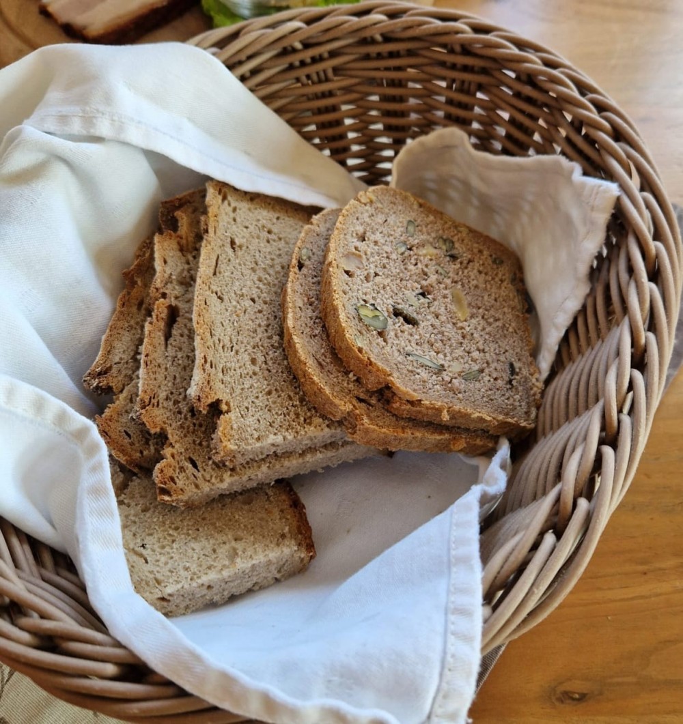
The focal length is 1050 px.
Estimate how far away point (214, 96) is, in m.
0.445
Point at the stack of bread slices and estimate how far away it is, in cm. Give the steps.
Pixel: (294, 372)
Endpoints: (117, 488), (496, 242)
Apparent size = √((496 − 117)² + (488 − 242)²) = 452 px
Real size ≈ 18.0 cm
Depth = focal length × real size / apparent size = 1050 × 18.0 / 452 = 41.8 cm
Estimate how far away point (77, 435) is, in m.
0.375
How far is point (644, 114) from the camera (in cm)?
52.3
